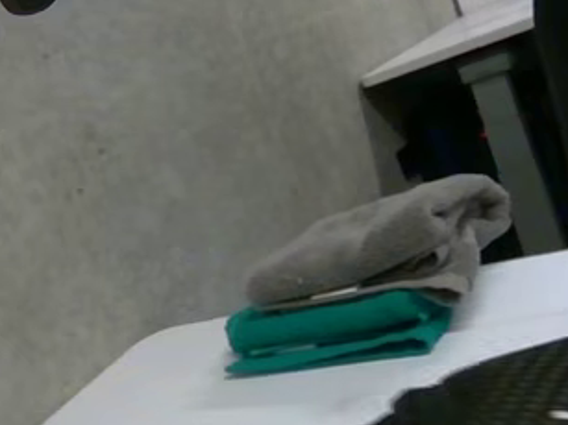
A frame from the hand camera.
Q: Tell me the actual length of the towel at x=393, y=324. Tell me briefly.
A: That's around 20.5 cm.
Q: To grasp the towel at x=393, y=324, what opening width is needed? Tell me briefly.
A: Approximately 5.2 cm.
